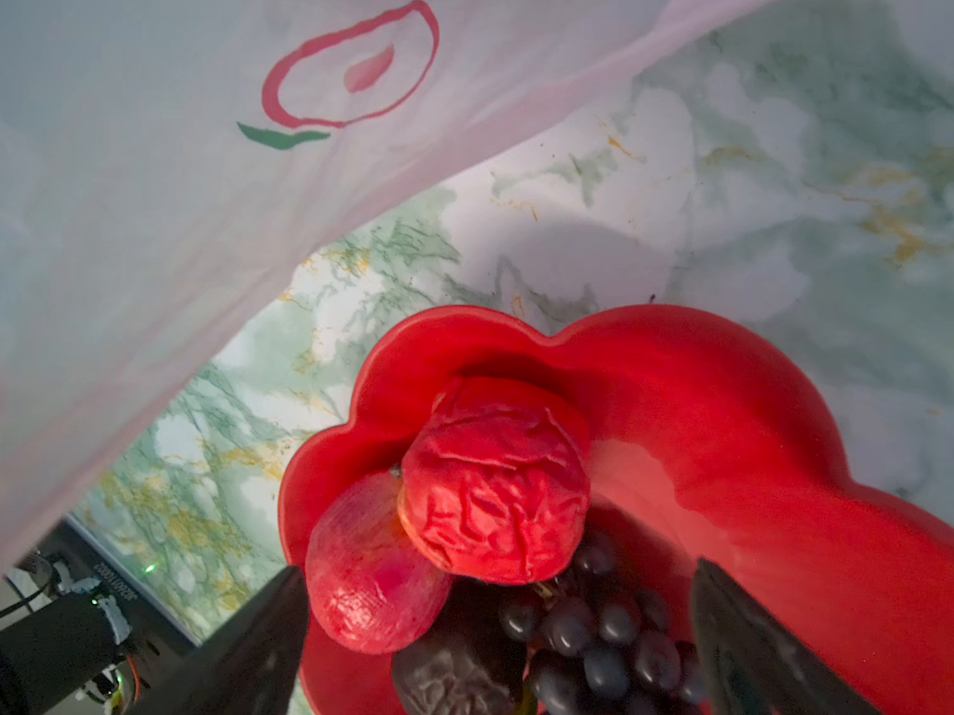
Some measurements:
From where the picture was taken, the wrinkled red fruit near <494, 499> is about 12.7 cm away.
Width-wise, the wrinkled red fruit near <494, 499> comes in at 5.9 cm.
